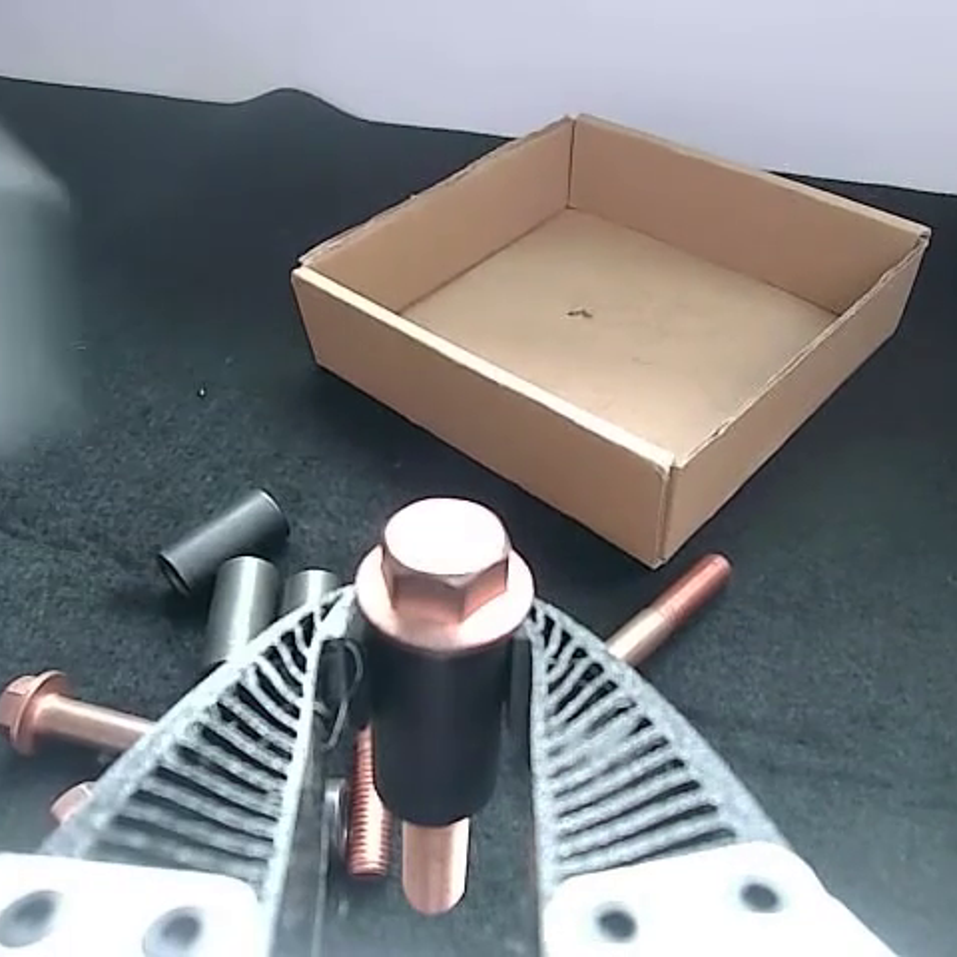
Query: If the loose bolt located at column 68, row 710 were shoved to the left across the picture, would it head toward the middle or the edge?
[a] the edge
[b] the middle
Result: a
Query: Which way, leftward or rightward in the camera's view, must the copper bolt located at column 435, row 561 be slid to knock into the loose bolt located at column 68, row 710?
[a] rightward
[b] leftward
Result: b
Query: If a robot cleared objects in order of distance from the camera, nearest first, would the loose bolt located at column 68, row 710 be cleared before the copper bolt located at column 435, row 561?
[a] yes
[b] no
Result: b
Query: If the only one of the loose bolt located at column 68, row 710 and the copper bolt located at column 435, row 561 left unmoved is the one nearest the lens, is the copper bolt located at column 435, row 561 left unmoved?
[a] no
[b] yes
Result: b
